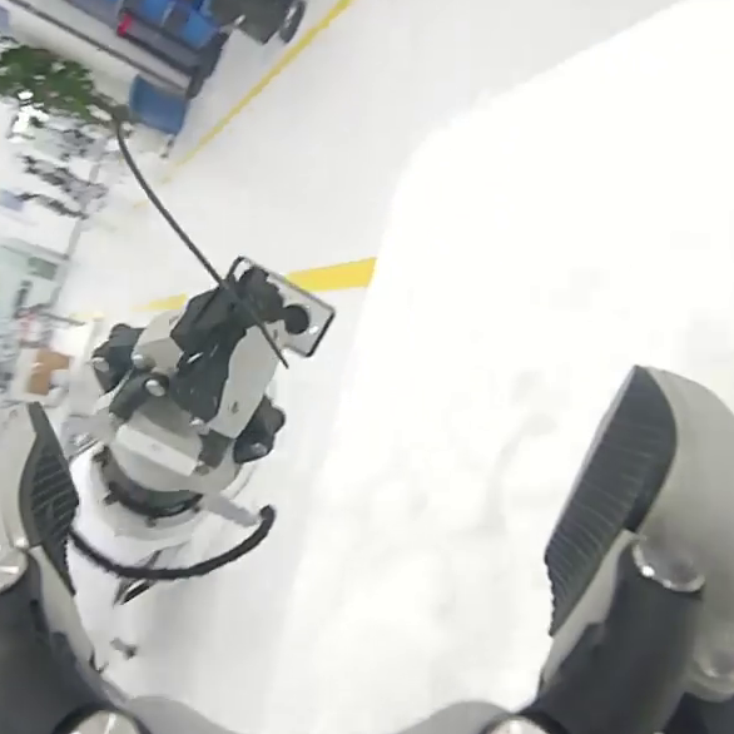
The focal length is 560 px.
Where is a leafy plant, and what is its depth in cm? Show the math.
Position in the image: (40, 82)
Edges: (28, 108), (48, 49)
Size in pixels = sqrt((48 - 28)^2 + (108 - 49)^2) = 62 px
Real size ≈ 56.5 cm
Distance from the camera = focal length * real size / size in pixels = 560 * 56.5 / 62 = 510.3 cm
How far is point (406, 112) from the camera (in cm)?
199.7
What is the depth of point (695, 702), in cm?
7.4
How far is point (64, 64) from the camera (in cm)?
509.3
